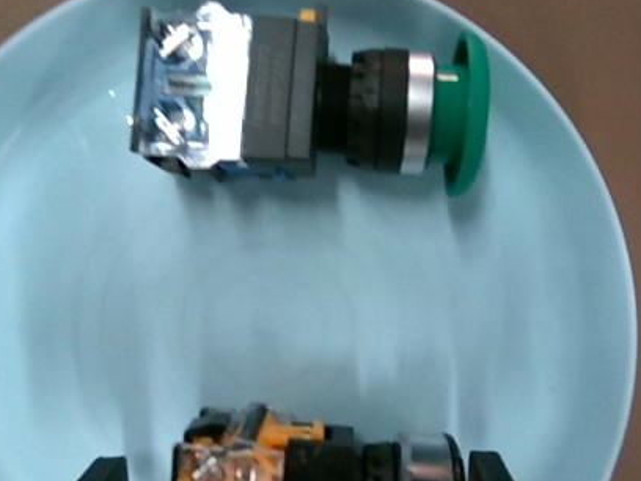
Measured from the camera, point 13,382 is 16.0 cm away.
From where the picture was taken, point 486,234 is about 16.1 cm away.
The picture puts point 523,10 at a depth of 16.3 cm.
Seen from the camera, of point 252,206 and point 161,129 the further one is point 252,206.
Along the camera's viewing axis, point 440,194 is 16.1 cm out.
Seen from the camera, point 236,212 lies at a depth of 16.0 cm.
